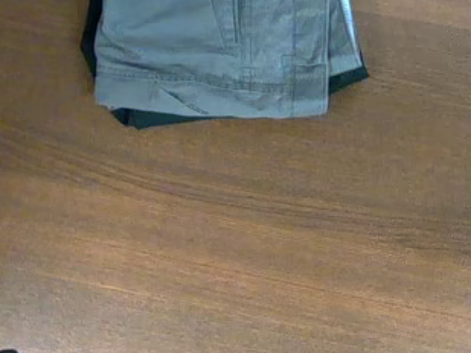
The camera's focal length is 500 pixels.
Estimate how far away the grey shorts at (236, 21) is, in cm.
51.6
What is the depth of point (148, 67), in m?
0.509
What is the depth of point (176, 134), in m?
0.549
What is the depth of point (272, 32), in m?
0.524
